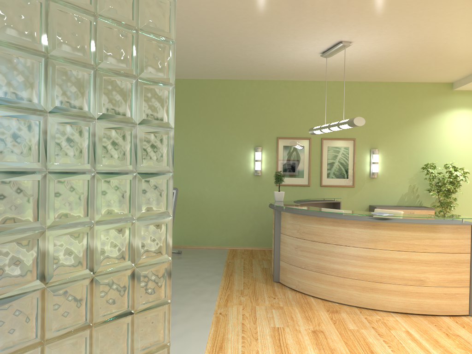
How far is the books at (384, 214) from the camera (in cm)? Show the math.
Opposite edges: (372, 213), (394, 214)
Actual span ≈ 25.3 cm
Apparent span = √((394 − 372)² + (214 − 213)²) = 22 px
Focal length ≈ 410 px
Distance = focal length × actual span ÷ apparent span = 410 × 25.3 ÷ 22 = 471.5 cm
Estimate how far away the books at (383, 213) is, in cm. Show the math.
Opposite edges: (377, 213), (393, 214)
Actual span ≈ 19.6 cm
Apparent span = √((393 − 377)² + (214 − 213)²) = 16 px
Distance = focal length × actual span ÷ apparent span = 410 × 19.6 ÷ 16 = 502.3 cm
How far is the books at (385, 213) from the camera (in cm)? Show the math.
Opposite edges: (376, 212), (394, 215)
Actual span ≈ 22.1 cm
Apparent span = √((394 − 376)² + (215 − 212)²) = 18 px
Distance = focal length × actual span ÷ apparent span = 410 × 22.1 ÷ 18 = 503.4 cm
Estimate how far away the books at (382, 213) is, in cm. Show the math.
Opposite edges: (372, 213), (392, 214)
Actual span ≈ 24.2 cm
Apparent span = √((392 − 372)² + (214 − 213)²) = 20 px
Distance = focal length × actual span ÷ apparent span = 410 × 24.2 ÷ 20 = 496.1 cm
